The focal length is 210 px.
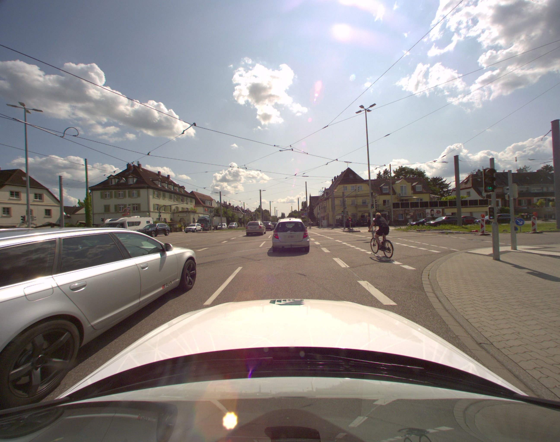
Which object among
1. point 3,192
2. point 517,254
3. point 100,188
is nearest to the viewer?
point 517,254

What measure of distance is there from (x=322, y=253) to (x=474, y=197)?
2200 inches

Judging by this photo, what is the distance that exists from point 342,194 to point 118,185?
48.9m

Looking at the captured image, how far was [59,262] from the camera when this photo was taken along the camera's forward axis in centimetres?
244

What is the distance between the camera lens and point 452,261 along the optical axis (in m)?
7.09

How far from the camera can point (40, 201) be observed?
40959 mm

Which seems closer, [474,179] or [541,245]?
[541,245]

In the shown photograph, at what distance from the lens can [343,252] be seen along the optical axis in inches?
372

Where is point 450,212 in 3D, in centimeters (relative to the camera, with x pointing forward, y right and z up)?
(3882, 3081, 135)

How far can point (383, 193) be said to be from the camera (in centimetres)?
4384

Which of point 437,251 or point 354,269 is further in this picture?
point 437,251

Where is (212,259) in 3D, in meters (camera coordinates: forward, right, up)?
(8.22, -2.78, -1.54)

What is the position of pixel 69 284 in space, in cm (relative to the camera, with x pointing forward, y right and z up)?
(211, -217, -64)

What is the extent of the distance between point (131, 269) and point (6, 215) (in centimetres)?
5694

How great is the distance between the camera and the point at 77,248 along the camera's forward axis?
95.7 inches

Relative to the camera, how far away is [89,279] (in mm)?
2345

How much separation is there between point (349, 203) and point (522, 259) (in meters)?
38.1

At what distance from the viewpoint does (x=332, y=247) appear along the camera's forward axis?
11.0m

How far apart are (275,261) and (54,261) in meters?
5.94

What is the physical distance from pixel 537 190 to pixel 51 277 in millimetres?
73281

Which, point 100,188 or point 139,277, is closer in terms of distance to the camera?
point 139,277

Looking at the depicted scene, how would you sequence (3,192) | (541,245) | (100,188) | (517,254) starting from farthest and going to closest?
(100,188) → (3,192) → (541,245) → (517,254)

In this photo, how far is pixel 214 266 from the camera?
696 centimetres
